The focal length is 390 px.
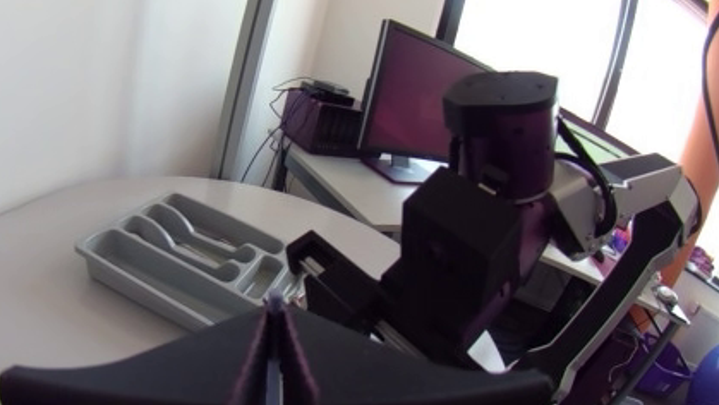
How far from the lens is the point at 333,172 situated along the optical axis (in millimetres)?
1326

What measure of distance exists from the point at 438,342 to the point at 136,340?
0.438 metres

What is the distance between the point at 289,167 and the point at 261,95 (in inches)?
13.39

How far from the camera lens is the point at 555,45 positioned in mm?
2033

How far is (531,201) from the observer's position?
0.184 m

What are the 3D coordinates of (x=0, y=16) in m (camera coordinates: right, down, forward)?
(-0.569, -0.328, 0.382)

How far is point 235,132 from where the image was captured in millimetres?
961

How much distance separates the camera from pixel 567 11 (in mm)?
1952

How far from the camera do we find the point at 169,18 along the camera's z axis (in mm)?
838

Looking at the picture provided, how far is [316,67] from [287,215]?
148.0 cm

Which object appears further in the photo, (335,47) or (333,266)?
(335,47)

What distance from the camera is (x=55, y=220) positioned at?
56.9 centimetres

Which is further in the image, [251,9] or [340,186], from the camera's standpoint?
[340,186]

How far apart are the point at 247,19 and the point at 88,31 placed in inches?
15.21

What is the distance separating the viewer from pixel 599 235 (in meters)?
0.204

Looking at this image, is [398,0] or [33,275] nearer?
[33,275]

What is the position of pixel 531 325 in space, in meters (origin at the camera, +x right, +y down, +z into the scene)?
(1.119, 0.746, 2.218)
